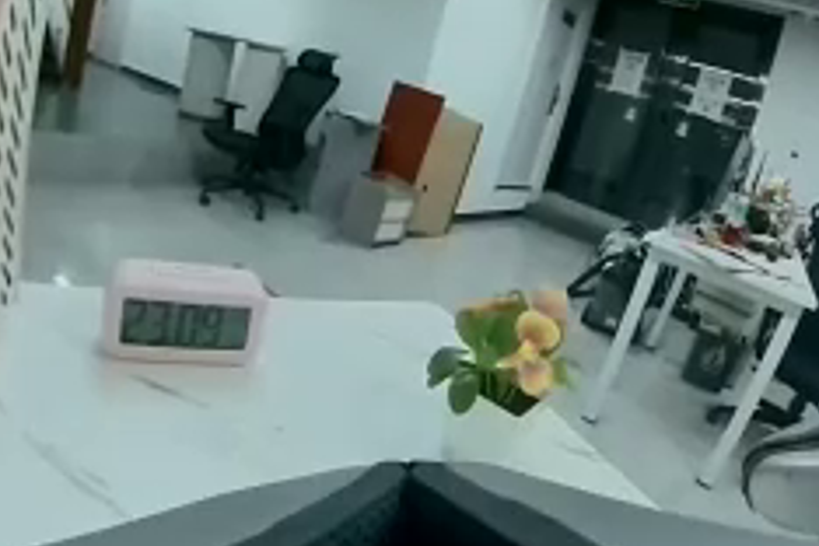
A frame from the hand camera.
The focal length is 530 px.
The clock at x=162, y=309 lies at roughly 41 centimetres from the camera.
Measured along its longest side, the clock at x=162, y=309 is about 13 centimetres.
